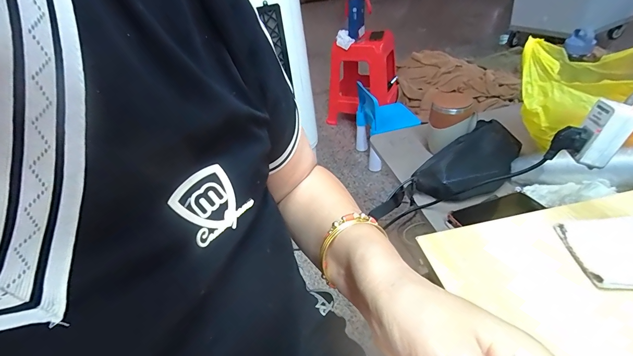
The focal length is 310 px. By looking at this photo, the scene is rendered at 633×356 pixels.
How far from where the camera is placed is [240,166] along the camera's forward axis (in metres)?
0.185

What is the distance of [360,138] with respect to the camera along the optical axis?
5.669ft

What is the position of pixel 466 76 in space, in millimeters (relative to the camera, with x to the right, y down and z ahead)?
(839, -563, 1723)

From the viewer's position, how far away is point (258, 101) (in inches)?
7.92

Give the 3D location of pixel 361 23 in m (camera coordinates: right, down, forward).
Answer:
(0.251, -0.868, 1.740)

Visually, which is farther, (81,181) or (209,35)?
(209,35)

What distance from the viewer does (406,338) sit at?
0.493ft

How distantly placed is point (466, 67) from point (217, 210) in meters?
2.056

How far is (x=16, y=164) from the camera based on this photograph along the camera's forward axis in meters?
0.115

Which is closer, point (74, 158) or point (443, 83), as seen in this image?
point (74, 158)

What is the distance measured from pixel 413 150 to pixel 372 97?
646 millimetres

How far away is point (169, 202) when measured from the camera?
0.161m

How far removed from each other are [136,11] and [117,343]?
161mm

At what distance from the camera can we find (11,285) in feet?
0.399

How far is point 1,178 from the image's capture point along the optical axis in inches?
4.41

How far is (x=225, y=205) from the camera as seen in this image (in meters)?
0.175

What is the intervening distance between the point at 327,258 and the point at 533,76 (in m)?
0.571

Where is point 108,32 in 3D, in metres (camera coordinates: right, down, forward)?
(-0.094, -0.066, 0.139)

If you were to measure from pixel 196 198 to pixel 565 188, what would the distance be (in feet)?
2.092

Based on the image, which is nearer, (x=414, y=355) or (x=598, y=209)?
(x=414, y=355)

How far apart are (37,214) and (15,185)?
14mm

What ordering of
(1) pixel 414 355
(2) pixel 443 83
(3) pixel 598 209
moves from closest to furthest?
1. (1) pixel 414 355
2. (3) pixel 598 209
3. (2) pixel 443 83

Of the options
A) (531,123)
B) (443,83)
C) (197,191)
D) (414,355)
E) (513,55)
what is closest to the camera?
(414,355)
